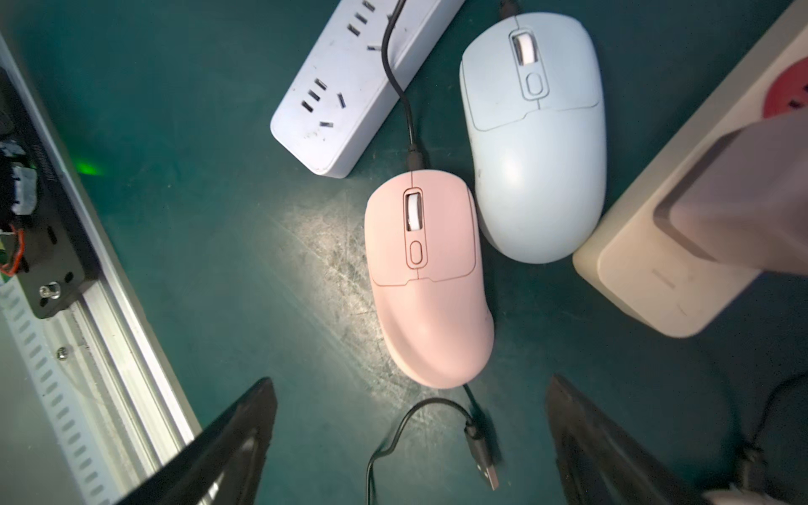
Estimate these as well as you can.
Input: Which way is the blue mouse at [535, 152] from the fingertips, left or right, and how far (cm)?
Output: 5.6 centimeters right
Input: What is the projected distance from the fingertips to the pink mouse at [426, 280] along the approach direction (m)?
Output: 0.044 meters
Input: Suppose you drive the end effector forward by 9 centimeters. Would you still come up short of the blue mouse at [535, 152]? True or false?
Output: false
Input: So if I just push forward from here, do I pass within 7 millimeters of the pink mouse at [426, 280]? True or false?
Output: false
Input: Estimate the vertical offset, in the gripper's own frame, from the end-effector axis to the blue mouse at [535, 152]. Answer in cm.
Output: 6.5 centimeters up
